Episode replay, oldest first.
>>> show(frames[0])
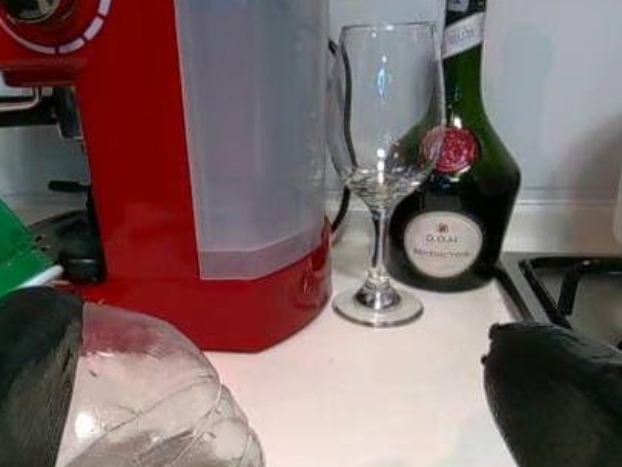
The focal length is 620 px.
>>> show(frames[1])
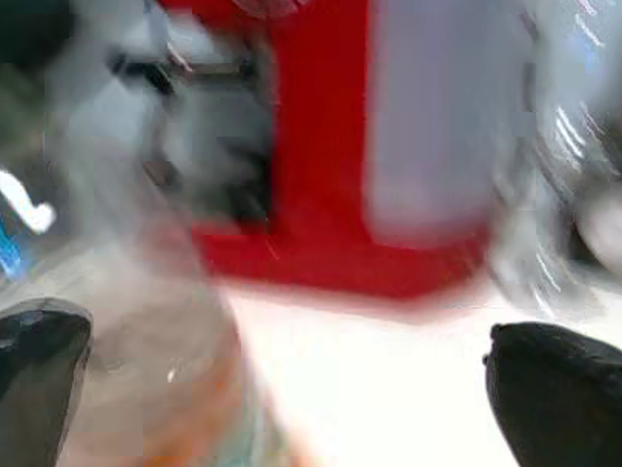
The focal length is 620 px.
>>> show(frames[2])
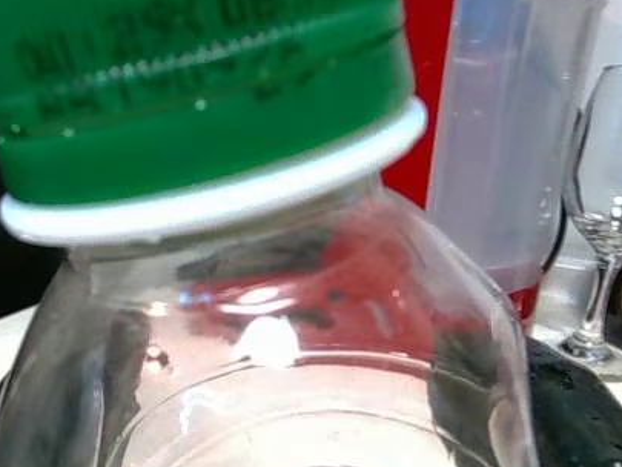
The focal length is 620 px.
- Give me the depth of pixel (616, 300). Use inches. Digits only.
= 18.5
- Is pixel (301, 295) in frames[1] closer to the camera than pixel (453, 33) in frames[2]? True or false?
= false
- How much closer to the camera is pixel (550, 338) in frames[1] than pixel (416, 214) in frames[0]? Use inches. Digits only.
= 14.7
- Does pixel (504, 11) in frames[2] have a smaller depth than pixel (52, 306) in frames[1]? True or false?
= false
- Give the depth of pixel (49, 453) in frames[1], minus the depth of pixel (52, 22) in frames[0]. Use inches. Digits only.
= -10.1
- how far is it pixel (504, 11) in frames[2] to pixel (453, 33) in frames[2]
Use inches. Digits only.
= 1.1
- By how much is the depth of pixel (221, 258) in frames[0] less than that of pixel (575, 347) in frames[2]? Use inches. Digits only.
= 2.5
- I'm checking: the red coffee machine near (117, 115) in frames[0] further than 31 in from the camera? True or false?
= false
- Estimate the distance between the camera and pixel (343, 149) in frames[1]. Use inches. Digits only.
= 15.9
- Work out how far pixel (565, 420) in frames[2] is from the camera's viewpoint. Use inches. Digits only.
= 2.8
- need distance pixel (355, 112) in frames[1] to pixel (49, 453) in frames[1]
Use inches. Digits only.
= 13.2
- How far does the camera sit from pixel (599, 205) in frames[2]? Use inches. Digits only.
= 17.5
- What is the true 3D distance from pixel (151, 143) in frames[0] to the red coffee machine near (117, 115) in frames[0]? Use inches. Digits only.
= 1.0
